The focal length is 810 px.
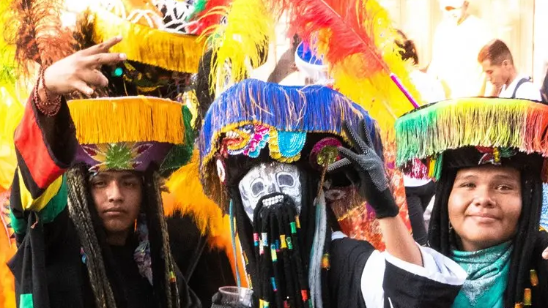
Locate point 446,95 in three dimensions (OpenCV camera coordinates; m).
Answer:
(1.08, -0.37, 5.13)

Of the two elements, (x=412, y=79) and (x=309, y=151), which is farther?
(x=412, y=79)

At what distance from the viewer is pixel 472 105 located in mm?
2286

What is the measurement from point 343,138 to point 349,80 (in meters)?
0.36

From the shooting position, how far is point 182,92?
295 centimetres

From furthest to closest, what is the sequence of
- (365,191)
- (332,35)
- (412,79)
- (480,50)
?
(480,50) → (412,79) → (332,35) → (365,191)

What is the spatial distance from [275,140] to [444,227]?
1.84ft

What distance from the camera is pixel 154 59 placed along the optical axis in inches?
113

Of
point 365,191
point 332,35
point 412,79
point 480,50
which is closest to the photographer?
point 365,191

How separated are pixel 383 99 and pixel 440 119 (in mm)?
404

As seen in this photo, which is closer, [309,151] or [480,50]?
[309,151]

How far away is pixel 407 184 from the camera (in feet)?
13.3

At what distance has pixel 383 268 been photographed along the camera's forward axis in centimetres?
217

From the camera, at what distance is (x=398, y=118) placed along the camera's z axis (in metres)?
2.46

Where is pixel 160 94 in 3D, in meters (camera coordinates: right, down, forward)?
(-0.41, -0.22, 2.89)

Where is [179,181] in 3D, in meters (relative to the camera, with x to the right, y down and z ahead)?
(-0.39, 0.11, 3.29)

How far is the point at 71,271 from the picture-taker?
8.58 feet

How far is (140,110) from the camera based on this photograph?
2.75 metres

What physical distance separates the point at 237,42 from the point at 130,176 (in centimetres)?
60

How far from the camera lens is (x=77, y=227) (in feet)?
8.70

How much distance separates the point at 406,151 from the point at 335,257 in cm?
38

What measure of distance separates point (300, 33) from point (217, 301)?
36.3 inches

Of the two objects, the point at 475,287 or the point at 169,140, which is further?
the point at 169,140
